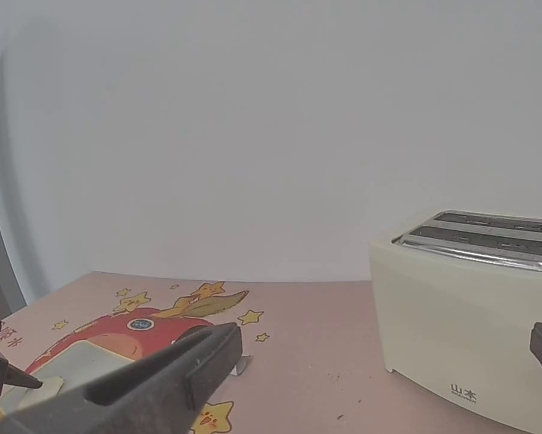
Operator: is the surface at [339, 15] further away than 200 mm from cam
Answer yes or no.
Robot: yes
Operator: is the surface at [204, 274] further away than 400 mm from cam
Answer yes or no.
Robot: yes
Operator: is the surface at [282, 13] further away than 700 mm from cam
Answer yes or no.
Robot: no
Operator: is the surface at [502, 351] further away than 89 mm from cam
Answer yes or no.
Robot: yes
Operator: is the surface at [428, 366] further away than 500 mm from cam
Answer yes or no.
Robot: no
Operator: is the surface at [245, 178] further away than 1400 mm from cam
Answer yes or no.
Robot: no
